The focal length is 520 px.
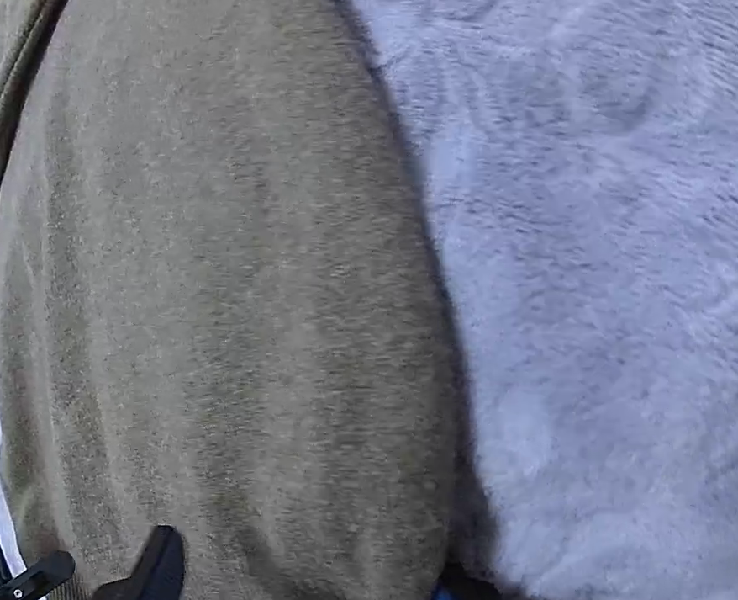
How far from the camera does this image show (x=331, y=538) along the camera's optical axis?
0.100 m

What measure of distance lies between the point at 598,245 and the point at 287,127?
66 mm

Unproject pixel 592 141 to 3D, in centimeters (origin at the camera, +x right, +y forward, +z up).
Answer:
(3.6, 7.6, 2.7)

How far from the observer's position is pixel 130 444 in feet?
0.501

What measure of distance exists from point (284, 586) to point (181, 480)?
0.044m

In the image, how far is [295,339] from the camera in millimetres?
104

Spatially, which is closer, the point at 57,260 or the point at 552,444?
the point at 552,444

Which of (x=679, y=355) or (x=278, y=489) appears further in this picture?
(x=278, y=489)

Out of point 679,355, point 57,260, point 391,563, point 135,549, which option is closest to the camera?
point 679,355

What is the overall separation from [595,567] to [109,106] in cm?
19.6

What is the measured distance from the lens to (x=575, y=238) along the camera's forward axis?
0.079 metres

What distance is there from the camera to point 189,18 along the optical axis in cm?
12.7

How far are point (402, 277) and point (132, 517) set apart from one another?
0.442 ft

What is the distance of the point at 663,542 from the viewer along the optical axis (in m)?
0.070

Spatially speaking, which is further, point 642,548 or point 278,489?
point 278,489

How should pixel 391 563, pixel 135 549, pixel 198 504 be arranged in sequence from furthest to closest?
pixel 135 549
pixel 198 504
pixel 391 563

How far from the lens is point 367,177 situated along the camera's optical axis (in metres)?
0.095

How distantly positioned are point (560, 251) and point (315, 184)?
4.8cm

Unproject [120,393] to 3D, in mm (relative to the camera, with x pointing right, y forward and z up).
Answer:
(-83, 156, -29)

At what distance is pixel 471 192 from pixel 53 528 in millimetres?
325

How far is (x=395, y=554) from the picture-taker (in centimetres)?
9.0

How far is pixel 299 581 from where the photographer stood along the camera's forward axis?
10.9 centimetres

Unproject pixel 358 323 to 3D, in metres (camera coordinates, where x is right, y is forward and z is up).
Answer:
(-0.002, 0.095, -0.004)
